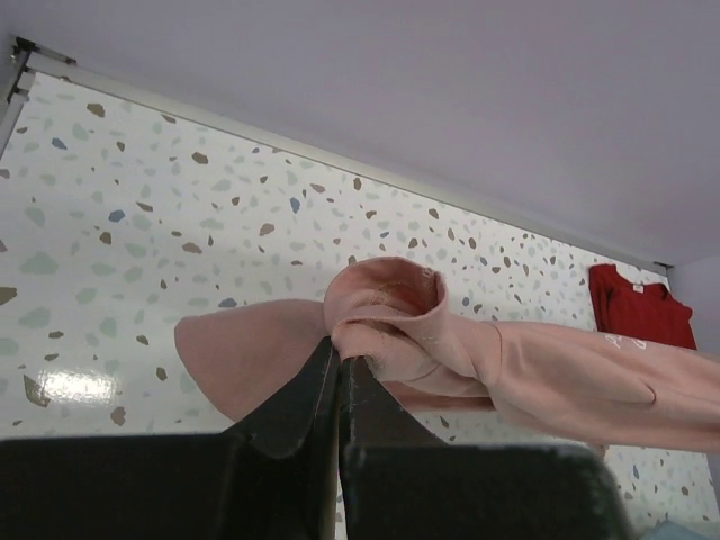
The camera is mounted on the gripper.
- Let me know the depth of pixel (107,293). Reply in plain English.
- The depth is 42.7 cm.
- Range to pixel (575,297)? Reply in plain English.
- It's 75.0 cm away.
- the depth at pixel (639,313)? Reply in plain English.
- Looks like 77.4 cm.
